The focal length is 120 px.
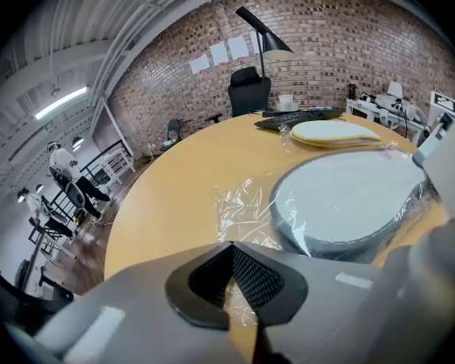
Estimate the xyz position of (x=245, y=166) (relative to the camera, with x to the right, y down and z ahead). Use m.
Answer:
(0.035, -0.030, 0.220)

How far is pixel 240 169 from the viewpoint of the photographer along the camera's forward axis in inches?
8.55

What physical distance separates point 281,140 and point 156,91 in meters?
2.725

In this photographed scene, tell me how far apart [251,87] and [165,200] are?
1.403m

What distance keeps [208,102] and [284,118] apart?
5.832 feet

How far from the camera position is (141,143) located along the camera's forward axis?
302.3 cm

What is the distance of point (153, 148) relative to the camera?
2944 millimetres

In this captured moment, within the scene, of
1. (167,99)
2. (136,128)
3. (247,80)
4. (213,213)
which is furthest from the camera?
(136,128)

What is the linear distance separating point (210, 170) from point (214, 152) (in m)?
0.087

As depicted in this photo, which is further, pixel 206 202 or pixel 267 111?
pixel 267 111

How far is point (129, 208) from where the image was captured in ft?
0.735

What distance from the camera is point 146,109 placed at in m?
2.145

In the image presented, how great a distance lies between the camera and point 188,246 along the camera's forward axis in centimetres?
12.4

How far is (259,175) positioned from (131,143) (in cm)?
469.7

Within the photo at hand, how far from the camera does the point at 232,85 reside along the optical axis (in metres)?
1.126

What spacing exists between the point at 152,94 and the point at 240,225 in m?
2.943

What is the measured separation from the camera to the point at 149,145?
2940 mm

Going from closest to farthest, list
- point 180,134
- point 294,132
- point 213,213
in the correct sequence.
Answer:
point 213,213
point 294,132
point 180,134

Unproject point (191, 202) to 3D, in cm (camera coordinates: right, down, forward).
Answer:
(-5.8, 3.3, 18.4)

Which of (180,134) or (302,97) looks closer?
(302,97)

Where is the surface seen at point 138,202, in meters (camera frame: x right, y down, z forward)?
(-0.205, 0.046, 0.230)

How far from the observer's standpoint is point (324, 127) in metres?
0.213
